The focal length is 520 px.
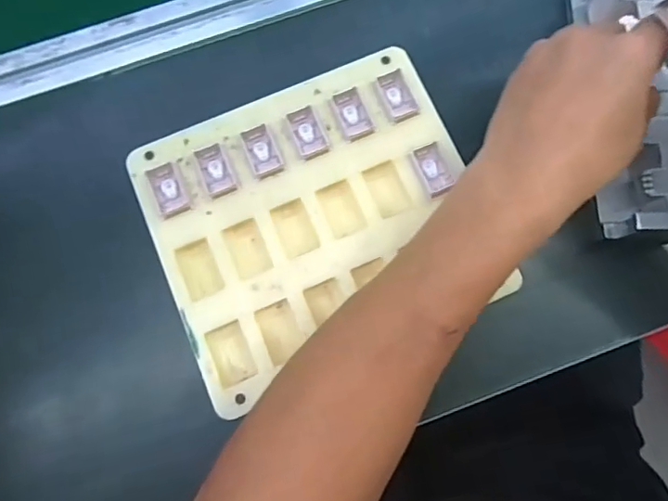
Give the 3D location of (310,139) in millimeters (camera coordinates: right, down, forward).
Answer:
(-16, -73, 340)

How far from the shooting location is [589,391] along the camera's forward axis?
45.7cm

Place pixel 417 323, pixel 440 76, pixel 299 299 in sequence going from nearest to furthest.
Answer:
1. pixel 417 323
2. pixel 299 299
3. pixel 440 76

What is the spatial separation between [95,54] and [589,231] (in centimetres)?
37.4

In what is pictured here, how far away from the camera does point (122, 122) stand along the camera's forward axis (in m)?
0.406

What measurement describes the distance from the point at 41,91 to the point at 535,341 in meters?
0.386

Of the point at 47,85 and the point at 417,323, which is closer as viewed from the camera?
the point at 417,323

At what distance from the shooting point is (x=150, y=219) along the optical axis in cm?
32.6

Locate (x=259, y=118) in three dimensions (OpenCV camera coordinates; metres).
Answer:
(-0.049, -0.086, 0.334)

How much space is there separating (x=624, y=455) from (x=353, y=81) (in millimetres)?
372

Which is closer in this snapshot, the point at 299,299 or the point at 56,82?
the point at 299,299

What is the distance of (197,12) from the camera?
37.3cm

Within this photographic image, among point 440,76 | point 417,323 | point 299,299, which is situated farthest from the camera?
point 440,76

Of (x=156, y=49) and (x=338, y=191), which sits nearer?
(x=338, y=191)

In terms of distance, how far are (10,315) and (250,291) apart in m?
0.228

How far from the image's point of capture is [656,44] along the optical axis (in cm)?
25.2

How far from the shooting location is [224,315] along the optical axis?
0.320 metres

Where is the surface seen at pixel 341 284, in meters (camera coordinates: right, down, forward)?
(0.005, 0.020, 0.324)

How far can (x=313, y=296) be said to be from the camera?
1.059 feet

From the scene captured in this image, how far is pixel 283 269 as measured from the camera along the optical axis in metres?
0.323

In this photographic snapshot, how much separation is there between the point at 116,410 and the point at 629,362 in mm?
469

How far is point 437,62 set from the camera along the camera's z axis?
37.0 cm

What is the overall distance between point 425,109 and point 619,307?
182 mm
